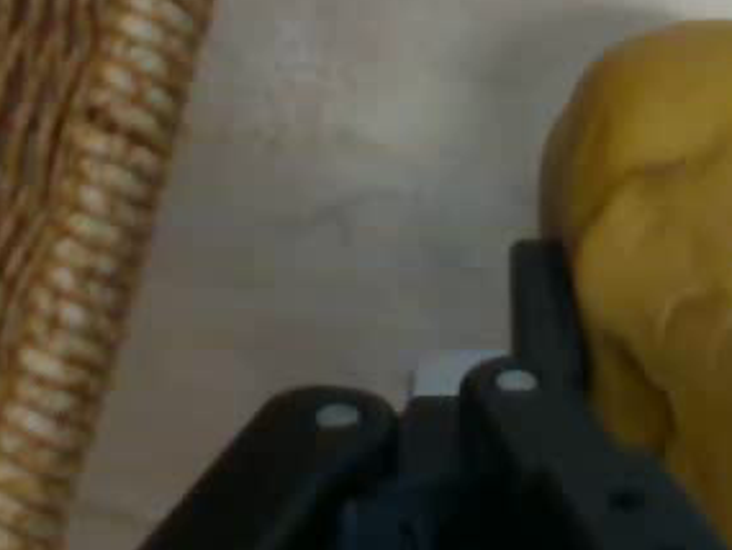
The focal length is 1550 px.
- the point at (93,155) vs the point at (322,140) farther: The point at (322,140).
- depth at the point at (373,14): 23.5 cm.
- the point at (466,286) depth: 23.2 cm.
- viewer distance to the point at (286,129): 23.4 cm.
- depth to the point at (383,283): 23.3 cm.
- camera range to the point at (75,165): 15.8 cm.
- the point at (75,165) to the point at (383,283) dist: 8.2 cm.
